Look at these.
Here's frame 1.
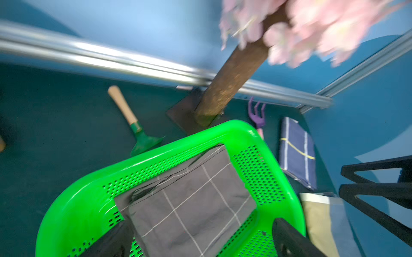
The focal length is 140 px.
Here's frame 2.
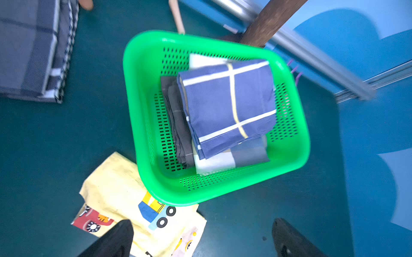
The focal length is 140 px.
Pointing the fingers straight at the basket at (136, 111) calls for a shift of 0.09 m left and 0.02 m up.
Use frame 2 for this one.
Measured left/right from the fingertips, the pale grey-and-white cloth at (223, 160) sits 0.04 m right.
